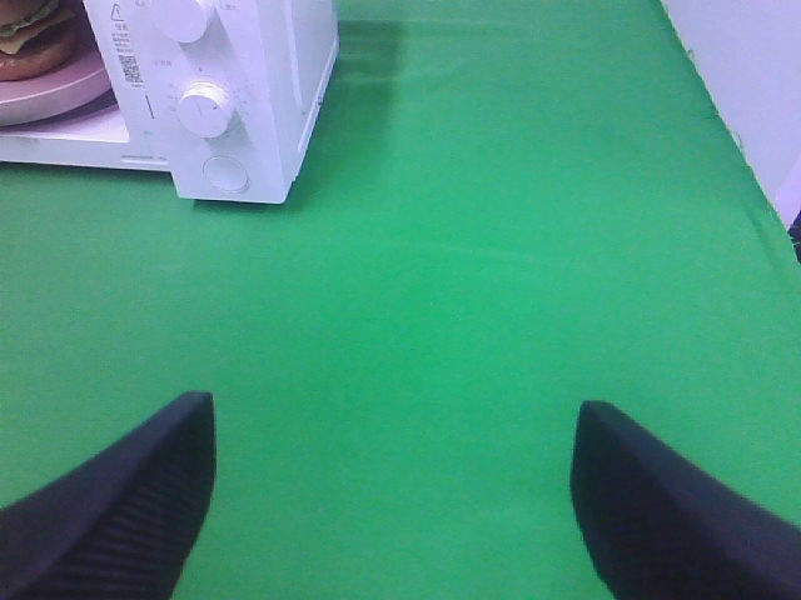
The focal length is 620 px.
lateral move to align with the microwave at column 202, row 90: 134 mm left.
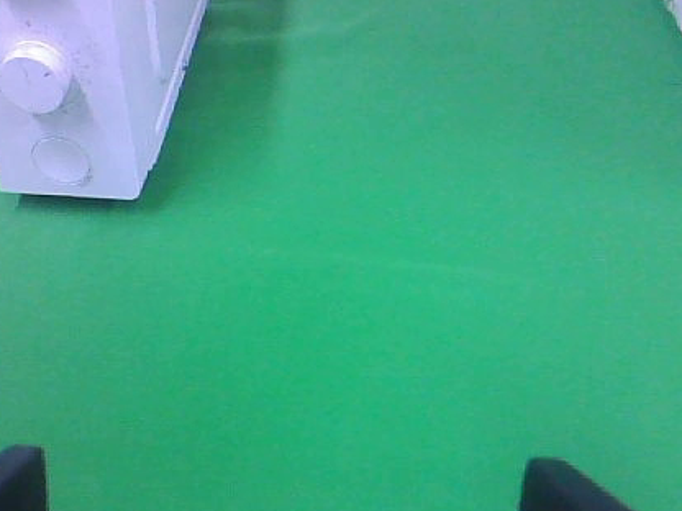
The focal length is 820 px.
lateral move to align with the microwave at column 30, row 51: 134 mm left.
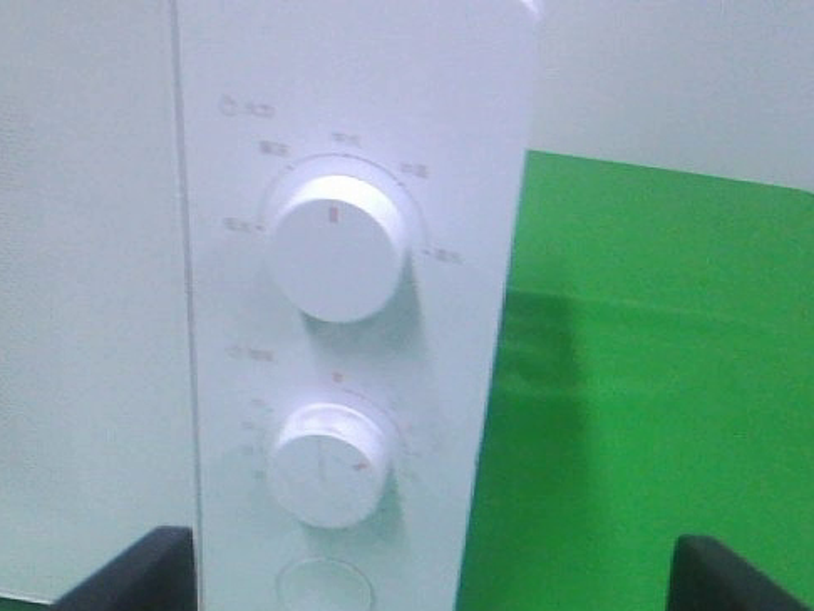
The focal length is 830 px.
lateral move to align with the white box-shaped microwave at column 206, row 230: 65 mm left.
